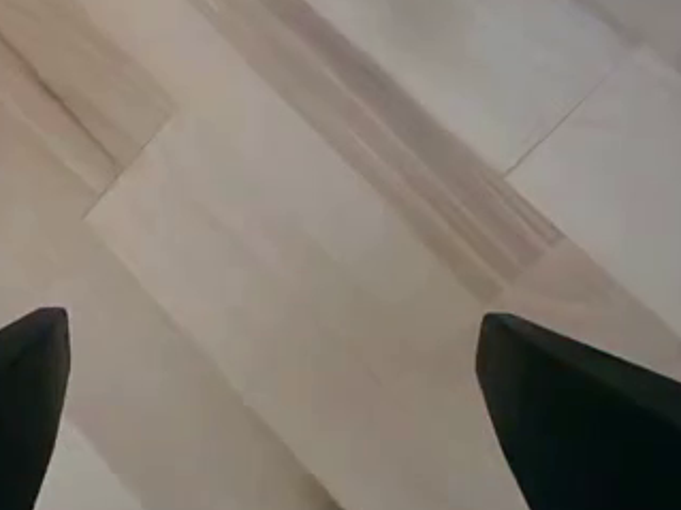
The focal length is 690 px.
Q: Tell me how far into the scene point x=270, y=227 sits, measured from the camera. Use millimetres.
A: 198mm
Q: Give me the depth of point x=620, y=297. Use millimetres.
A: 189mm
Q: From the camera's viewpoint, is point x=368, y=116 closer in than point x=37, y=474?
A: No
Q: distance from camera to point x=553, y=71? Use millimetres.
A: 188mm
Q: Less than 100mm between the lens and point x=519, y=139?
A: No
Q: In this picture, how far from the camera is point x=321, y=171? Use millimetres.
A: 196mm
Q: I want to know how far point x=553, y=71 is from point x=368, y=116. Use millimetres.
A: 48mm
